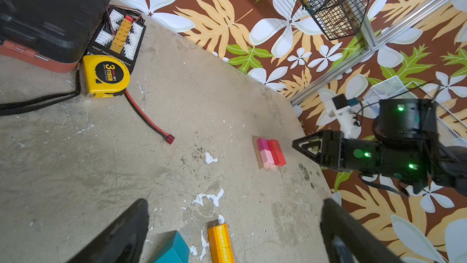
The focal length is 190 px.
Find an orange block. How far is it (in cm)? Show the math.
Location: (216, 240)
Edges: (210, 251), (231, 247)
Size in pixels = √((231 − 210)² + (251 − 247)²) = 21 px
Physical size ≈ 3.1 cm
Depth = focal length × physical size / size in pixels = 190 × 3.1 / 21 = 28.0 cm
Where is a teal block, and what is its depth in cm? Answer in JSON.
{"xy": [170, 262], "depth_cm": 20.9}
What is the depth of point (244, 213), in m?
0.35
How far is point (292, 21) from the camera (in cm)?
60.8
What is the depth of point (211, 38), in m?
0.59
